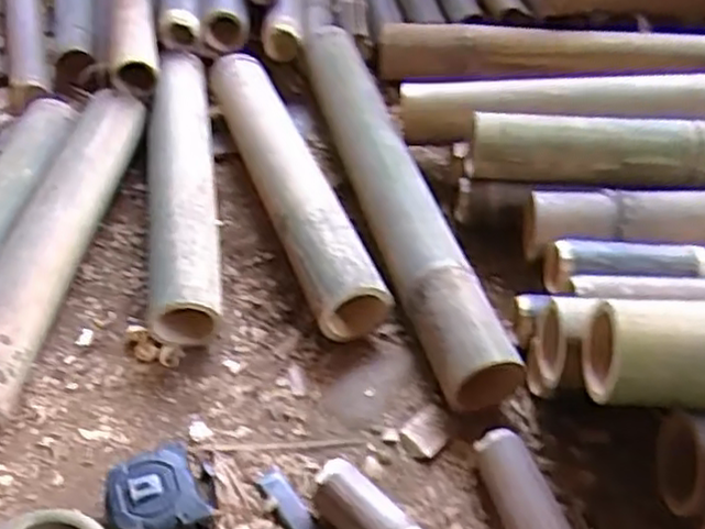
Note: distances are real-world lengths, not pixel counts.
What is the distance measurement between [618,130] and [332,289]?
381 mm

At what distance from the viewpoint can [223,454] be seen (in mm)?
705

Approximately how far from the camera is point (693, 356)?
0.572 metres

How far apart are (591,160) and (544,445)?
32.0 cm

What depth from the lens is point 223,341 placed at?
2.668 ft

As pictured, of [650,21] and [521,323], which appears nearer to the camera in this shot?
[521,323]

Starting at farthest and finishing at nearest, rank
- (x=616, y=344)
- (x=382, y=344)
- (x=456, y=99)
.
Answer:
1. (x=456, y=99)
2. (x=382, y=344)
3. (x=616, y=344)

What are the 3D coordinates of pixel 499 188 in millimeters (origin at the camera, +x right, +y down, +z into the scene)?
(169, -87, 905)

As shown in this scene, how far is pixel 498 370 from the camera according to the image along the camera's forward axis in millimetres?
716

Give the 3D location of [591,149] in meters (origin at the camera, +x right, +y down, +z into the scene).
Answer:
(0.257, -0.124, 0.855)

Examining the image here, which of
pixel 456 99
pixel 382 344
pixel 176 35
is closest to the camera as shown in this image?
pixel 382 344

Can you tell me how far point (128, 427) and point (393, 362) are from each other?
10.52 inches

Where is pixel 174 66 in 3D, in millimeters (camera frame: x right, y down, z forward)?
(-239, -264, 1040)

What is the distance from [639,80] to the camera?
95.7cm

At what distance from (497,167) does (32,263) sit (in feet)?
1.690

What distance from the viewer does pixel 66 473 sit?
68.6cm

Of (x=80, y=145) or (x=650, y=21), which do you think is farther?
(x=650, y=21)

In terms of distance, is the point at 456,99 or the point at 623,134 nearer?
the point at 623,134

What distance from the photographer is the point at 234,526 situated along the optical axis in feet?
2.131

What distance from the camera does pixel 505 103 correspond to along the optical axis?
3.139 ft

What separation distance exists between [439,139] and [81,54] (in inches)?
20.69

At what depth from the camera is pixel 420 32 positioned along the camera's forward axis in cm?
110.9

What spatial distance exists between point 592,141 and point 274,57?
0.487 metres
